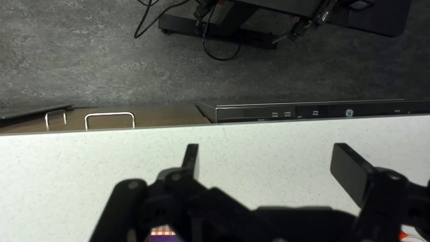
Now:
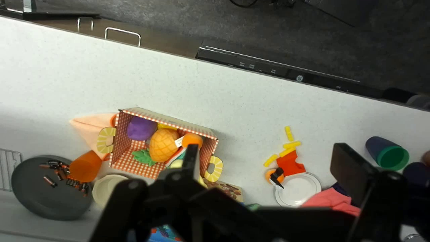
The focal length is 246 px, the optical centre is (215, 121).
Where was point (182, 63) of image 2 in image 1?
[203, 134]
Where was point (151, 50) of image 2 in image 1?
[156, 128]
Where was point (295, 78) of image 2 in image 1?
[344, 115]
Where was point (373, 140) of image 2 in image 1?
out of view
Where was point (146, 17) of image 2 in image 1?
[126, 96]
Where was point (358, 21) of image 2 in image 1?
[399, 29]
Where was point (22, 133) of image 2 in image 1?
out of view
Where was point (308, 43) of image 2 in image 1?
[301, 79]
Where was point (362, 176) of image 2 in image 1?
on the gripper
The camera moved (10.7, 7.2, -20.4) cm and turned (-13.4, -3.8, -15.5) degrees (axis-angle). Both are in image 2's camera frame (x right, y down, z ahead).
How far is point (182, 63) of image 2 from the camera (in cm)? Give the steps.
Same point in image 1: (203, 134)
Lens distortion: small
With the camera's turn undone = (203, 134) rotated by (13.4, 3.8, 15.5) degrees = (224, 75)
Shift in x = 224 - 182 = 42 px
Pixels from centre = 224 - 215 = 9 px
Depth = (focal length * move right - pixels from centre * move ahead) / shift = (246 * 10.7 - 9 * (-20.4)) / 42 = (2632.2 - (-183.6)) / 42 = 2815.8 / 42 = 67.0 cm
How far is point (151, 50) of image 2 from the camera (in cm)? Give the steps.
Same point in image 1: (156, 128)
Lens distortion: small
With the camera's turn undone = (156, 128) rotated by (13.4, 3.8, 15.5) degrees = (180, 56)
Shift in x = 180 - 151 = 29 px
Pixels from centre = 180 - 215 = -35 px
Depth = (focal length * move right - pixels from centre * move ahead) / shift = (246 * 10.7 - (-35) * (-20.4)) / 29 = (2632.2 - 714) / 29 = 1918.2 / 29 = 66.1 cm
